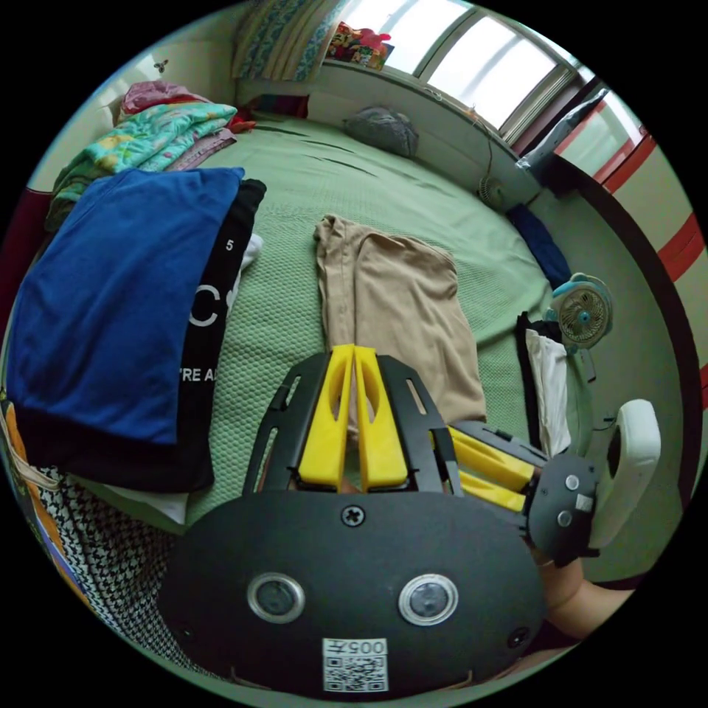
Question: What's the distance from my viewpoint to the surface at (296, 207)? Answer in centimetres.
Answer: approx. 34 centimetres

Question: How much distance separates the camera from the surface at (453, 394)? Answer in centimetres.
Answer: approx. 32 centimetres

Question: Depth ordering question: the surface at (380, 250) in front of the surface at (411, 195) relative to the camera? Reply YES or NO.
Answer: YES

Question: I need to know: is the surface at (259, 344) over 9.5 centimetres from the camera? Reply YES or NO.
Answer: YES

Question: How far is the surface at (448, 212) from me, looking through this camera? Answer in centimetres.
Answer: approx. 63 centimetres

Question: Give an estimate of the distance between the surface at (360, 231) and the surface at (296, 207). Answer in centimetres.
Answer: approx. 15 centimetres

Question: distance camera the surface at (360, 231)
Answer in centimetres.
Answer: approx. 32 centimetres

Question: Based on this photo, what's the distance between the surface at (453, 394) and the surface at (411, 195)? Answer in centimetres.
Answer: approx. 67 centimetres

